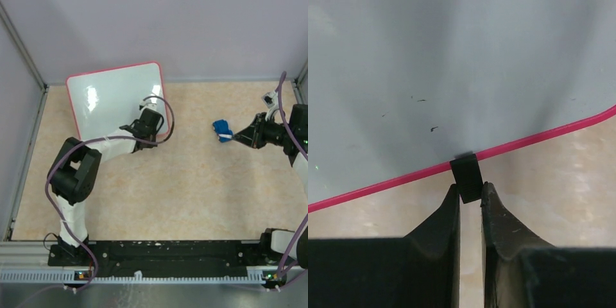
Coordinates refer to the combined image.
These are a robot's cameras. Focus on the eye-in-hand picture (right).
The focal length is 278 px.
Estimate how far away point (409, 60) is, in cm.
8.5
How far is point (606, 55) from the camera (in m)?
0.099
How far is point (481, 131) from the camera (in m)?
0.119
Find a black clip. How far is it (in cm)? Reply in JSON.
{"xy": [465, 174], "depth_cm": 12.8}
